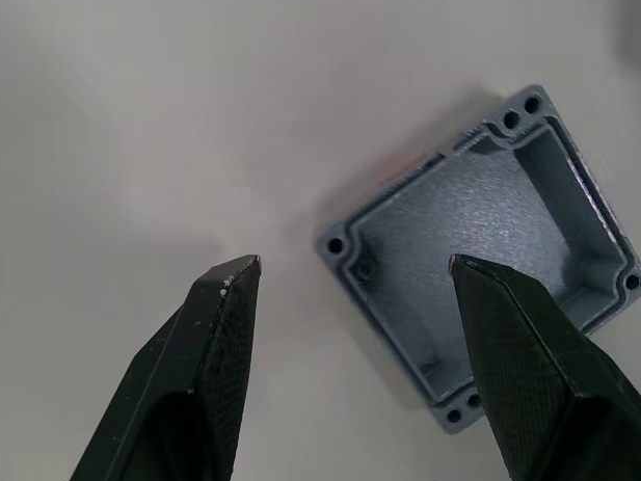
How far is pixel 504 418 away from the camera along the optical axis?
71 millimetres

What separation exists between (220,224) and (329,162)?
0.04 m

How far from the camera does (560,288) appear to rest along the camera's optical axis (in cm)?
12.5

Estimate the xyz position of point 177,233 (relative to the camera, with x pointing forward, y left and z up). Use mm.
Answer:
(112, 39, 2)

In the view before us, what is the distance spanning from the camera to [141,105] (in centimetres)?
10.8

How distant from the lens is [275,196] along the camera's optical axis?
0.371 feet

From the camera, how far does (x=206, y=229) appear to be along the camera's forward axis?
112mm

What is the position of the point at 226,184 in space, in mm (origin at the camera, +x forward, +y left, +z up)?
(112, 26, 15)

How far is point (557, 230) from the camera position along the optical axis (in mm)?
123

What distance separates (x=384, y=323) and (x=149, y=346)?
6.8 centimetres

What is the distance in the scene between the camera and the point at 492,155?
11.9cm

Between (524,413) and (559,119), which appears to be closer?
(524,413)

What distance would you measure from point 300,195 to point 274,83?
1.24 inches

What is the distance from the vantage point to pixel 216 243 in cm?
11.2

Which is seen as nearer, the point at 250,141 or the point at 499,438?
the point at 499,438

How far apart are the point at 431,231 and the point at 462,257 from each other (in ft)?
0.09
